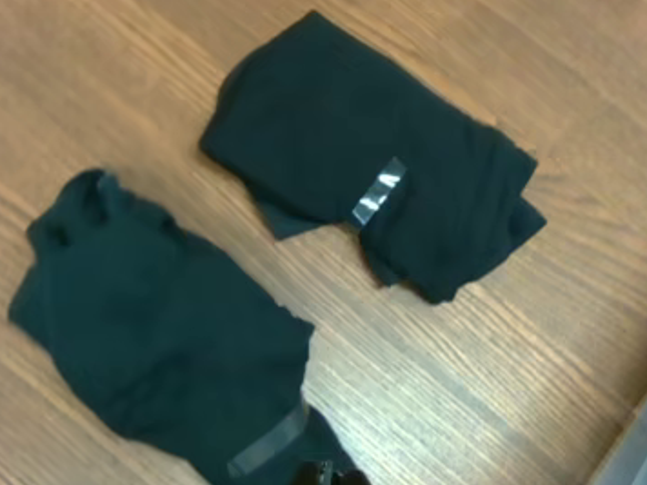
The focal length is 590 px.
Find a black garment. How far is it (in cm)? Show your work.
Pixel: (326, 115)
Opposite edges: (227, 78), (503, 259)
Span in pixels = √((503 - 227)² + (259 - 78)²) = 330 px
Real span ≈ 23.0 cm
Distance from the camera = focal length × real span / span in pixels = 590 × 23.0 / 330 = 41.1 cm
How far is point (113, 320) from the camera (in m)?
0.313
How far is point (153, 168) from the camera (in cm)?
39.8
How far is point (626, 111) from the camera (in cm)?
49.7
